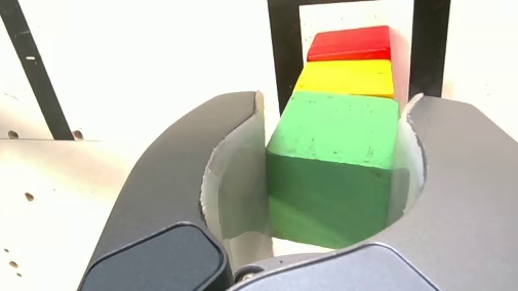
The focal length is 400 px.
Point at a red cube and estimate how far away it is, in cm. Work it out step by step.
Location: (351, 43)
Edge pixels: (311, 44), (389, 42)
Size in the image = √((389 − 311)² + (44 − 42)²) = 78 px
Actual size ≈ 4.0 cm
Depth = focal length × actual size ÷ size in the image = 400 × 4.0 ÷ 78 = 20.5 cm
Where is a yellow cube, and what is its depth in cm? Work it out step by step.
Location: (344, 78)
Edge pixels: (299, 78), (393, 78)
Size in the image = 393 − 299 = 94 px
Actual size ≈ 4.1 cm
Depth = focal length × actual size ÷ size in the image = 400 × 4.1 ÷ 94 = 17.4 cm
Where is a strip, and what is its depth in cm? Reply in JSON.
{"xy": [15, 30], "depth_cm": 27.9}
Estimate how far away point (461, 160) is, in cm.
7.7
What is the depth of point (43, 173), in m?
0.346
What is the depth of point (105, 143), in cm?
31.3
